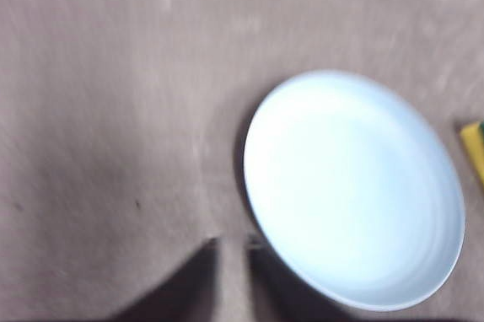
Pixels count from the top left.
- how far is the plate at (x=353, y=185) away from the gripper tips
- 227 mm
